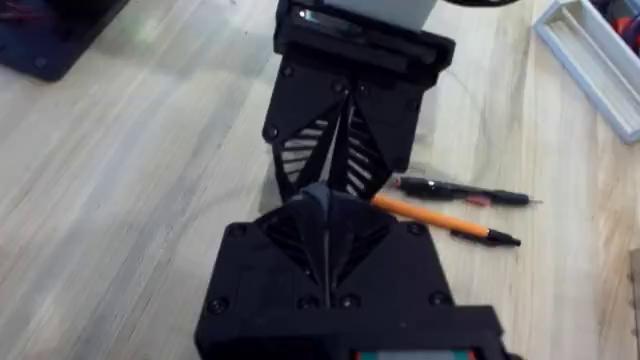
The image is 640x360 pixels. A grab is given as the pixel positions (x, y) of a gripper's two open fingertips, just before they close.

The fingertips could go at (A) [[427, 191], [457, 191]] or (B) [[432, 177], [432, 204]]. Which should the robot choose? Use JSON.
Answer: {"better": "B", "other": "too_narrow"}

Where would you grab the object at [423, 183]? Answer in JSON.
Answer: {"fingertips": [[439, 176], [445, 207]]}

